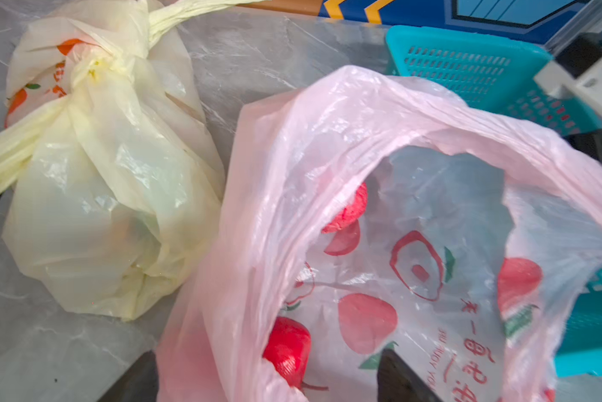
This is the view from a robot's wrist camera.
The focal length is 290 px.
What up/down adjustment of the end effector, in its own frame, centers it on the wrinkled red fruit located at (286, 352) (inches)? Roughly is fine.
Move 4 inches down.
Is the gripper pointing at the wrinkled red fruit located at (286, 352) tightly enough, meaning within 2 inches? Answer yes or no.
no
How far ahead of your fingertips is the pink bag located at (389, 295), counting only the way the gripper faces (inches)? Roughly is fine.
Around 6 inches forward.
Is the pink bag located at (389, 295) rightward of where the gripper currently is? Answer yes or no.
yes
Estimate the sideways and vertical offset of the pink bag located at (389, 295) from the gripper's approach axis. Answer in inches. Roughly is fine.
You'd move 4 inches right and 4 inches down.
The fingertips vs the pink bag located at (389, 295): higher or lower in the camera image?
In the camera image, the fingertips appear lower than the pink bag located at (389, 295).
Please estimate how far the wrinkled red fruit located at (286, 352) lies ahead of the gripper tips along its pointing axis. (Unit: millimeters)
Close to 88 millimeters.
